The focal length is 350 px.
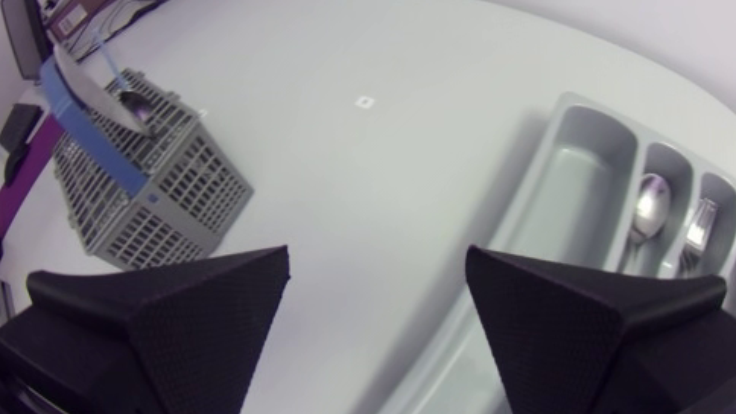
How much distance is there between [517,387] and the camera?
77mm

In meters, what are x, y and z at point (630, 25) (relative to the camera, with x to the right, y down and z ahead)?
(0.363, -0.238, 0.324)

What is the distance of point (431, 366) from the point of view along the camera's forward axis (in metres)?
0.204

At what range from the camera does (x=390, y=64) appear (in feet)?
1.312

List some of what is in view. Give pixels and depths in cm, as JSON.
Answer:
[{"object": "spoon", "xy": [651, 206], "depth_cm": 22.9}]

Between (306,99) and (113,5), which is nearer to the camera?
(306,99)

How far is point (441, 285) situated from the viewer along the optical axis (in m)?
0.269

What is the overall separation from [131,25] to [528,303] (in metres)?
1.113

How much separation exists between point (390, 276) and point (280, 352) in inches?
4.47

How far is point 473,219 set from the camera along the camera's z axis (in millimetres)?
289

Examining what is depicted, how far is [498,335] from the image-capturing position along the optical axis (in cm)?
8.8

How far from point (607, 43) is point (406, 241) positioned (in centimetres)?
39.2

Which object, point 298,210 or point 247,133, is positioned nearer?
point 298,210

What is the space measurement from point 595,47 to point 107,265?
2.284 ft

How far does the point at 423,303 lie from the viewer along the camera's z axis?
10.47 inches

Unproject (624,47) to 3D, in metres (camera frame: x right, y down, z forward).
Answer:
(0.371, -0.218, 0.358)

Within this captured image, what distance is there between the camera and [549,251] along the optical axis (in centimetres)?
26.0

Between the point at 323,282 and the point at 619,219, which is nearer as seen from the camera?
the point at 619,219
